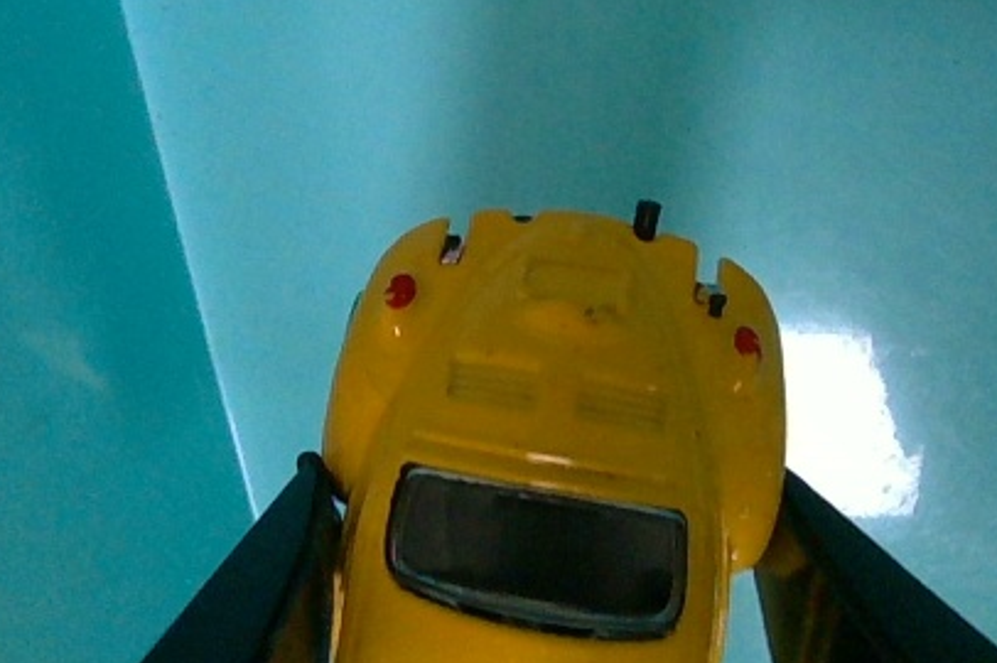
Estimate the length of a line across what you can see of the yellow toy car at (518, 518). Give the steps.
Physical size ≈ 3.7 cm
Endpoints: (346, 516), (771, 522)
Apparent size = √((771 - 346)² + (522 - 516)²) = 425 px
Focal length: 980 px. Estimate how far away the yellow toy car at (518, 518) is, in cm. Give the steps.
Distance from the camera = focal length · physical size / apparent size = 980 · 3.7 / 425 = 8.5 cm
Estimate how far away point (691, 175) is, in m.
0.179
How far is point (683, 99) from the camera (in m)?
0.174
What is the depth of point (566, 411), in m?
0.083
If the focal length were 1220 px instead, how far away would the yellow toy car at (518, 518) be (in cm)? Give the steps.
Distance from the camera = focal length · physical size / apparent size = 1220 · 3.7 / 425 = 10.6 cm
